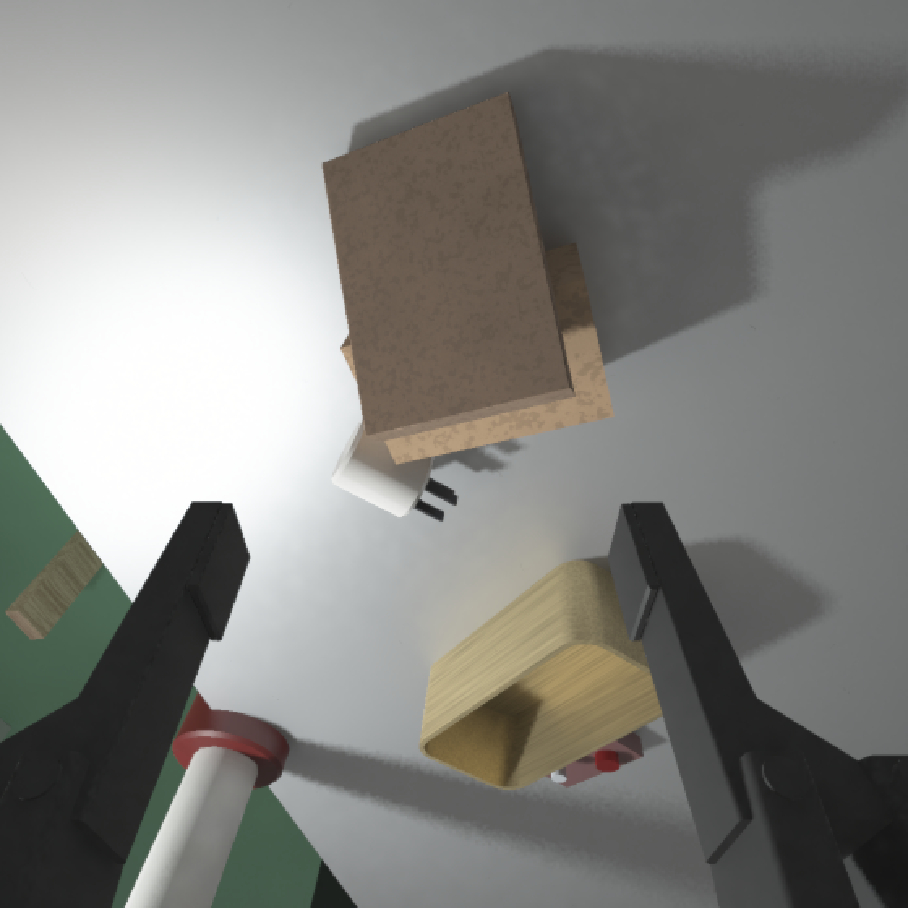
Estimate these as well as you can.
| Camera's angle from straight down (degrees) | 36 |
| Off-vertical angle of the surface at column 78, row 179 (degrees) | 90 |
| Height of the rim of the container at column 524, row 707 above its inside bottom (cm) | 5 |
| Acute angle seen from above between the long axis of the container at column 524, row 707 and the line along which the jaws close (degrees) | 55 |
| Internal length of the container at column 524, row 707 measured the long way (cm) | 15 |
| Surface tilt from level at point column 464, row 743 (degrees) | 90 |
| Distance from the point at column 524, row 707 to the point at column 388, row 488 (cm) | 24 |
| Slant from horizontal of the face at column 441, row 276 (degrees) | 41 |
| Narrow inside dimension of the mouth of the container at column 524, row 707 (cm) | 7 |
